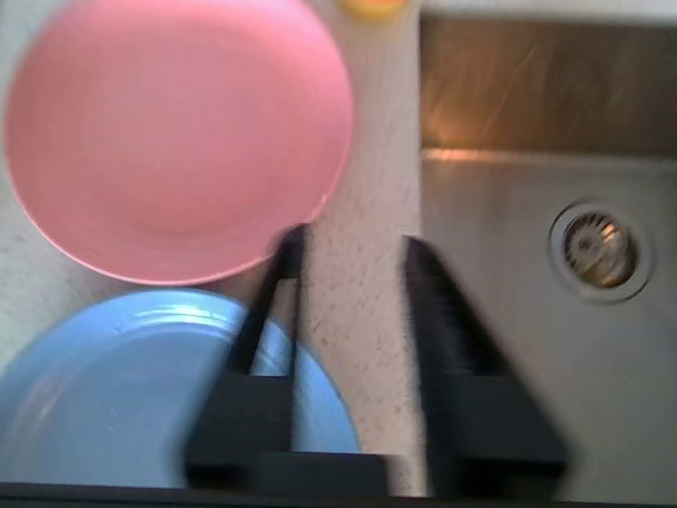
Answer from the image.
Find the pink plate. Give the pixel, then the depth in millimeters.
(175, 133), 278 mm
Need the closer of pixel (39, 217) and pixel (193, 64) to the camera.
Pixel (39, 217).
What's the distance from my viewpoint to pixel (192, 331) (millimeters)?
245 mm.
